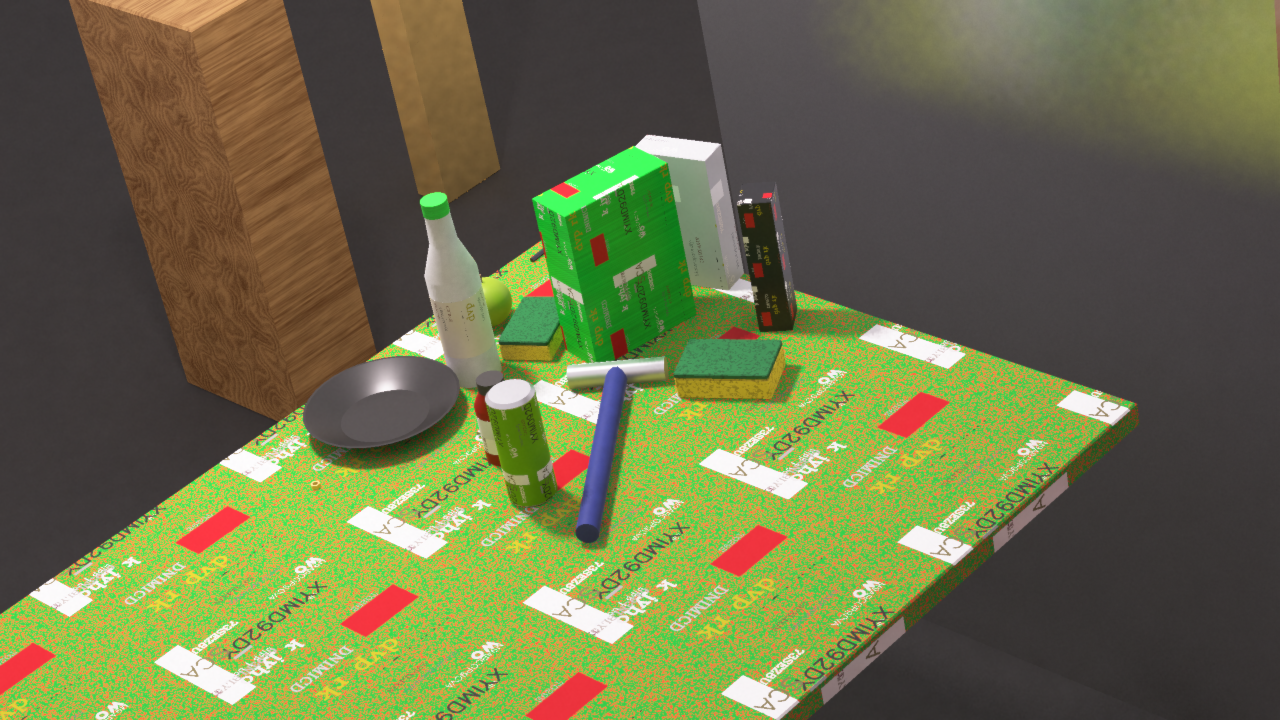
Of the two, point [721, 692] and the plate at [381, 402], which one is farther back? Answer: plate at [381, 402]
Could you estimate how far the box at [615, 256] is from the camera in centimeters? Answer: 321
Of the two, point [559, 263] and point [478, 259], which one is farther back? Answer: point [478, 259]
